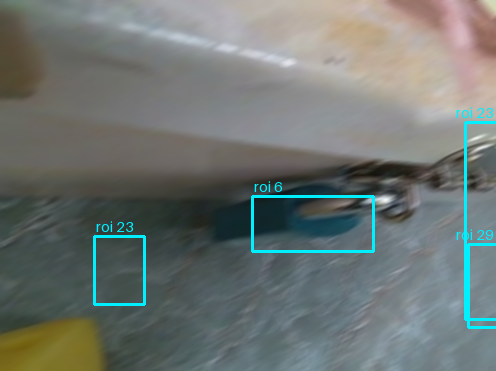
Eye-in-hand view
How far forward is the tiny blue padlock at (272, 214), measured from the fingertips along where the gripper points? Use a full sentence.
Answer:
The axial distance from the jaws to the tiny blue padlock at (272, 214) is 20 mm.
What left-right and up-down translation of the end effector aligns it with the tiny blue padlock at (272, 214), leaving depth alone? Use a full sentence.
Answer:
Depth aside, aligning with the tiny blue padlock at (272, 214) needs a move of 8 mm to the left and 16 mm up.
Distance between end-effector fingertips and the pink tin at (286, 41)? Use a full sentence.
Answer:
The pink tin at (286, 41) lies roughly 66 mm from the fingertips.
